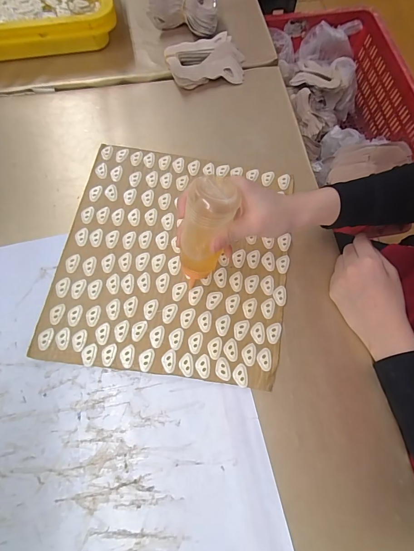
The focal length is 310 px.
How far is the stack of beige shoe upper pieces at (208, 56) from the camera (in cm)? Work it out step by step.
Endpoints: (171, 74), (242, 55)
True size ≈ 12.2 cm
Size in the image = √((242 - 171)² + (74 - 55)²) = 73 px
Distance from the camera = focal length · true size / size in the image = 310 · 12.2 / 73 = 51.8 cm
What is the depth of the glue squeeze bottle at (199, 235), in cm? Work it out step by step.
Endpoints: (210, 175), (191, 286)
True size ≈ 11.5 cm
Size in the image = √((210 - 191)² + (286 - 175)²) = 113 px
Distance from the camera = focal length · true size / size in the image = 310 · 11.5 / 113 = 31.5 cm
